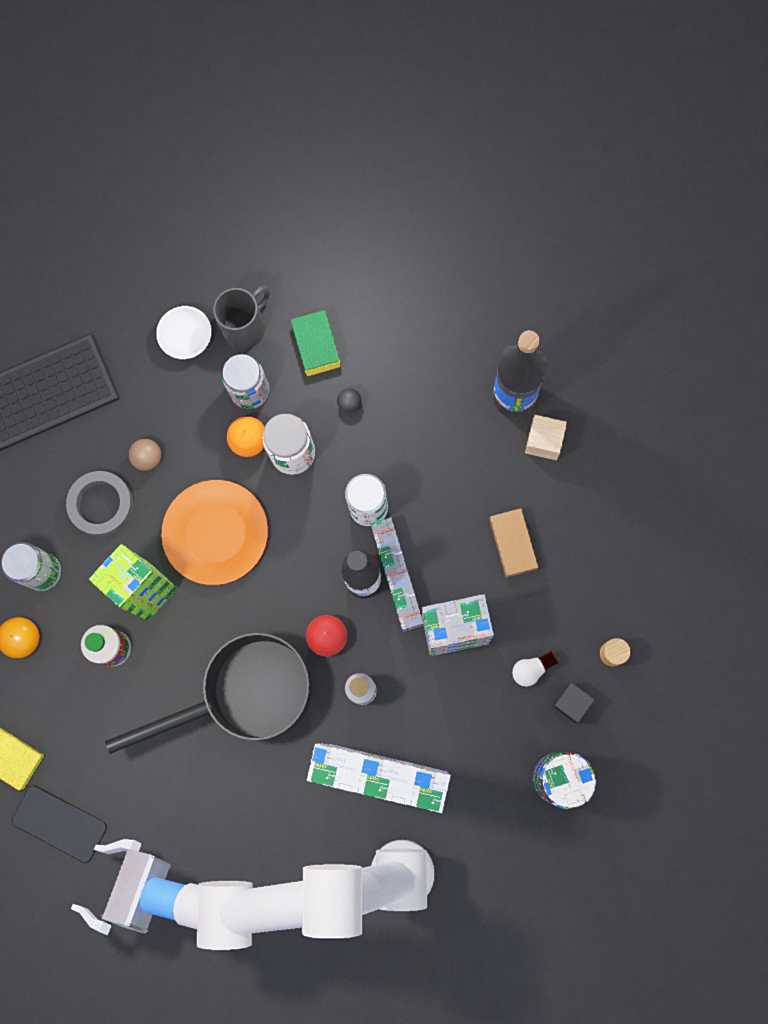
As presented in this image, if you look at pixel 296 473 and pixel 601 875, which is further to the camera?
pixel 296 473

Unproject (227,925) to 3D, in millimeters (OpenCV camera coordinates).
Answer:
(-220, 580, 1700)

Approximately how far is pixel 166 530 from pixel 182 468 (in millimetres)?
115

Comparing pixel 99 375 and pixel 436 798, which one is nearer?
pixel 436 798

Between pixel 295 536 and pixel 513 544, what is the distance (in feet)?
1.223

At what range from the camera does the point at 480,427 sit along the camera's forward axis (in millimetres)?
2108

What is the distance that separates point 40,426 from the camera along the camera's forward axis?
6.952ft

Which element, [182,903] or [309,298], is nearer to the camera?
[182,903]

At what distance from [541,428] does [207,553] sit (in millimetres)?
608

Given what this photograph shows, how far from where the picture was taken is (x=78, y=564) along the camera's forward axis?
2.084 metres

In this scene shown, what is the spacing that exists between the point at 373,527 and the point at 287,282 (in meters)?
0.484

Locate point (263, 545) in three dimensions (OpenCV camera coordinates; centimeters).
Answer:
(-20.6, 5.7, 206.5)

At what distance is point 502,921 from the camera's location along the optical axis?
6.399 ft

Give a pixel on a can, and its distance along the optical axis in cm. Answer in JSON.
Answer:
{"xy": [366, 499], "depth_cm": 196.6}

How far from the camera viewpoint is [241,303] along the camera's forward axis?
2128 millimetres

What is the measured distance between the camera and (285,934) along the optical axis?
1957 mm

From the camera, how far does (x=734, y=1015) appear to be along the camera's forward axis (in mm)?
1913

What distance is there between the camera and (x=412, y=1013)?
192.8cm

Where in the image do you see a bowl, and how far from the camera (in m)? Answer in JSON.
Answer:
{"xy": [184, 332], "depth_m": 2.154}
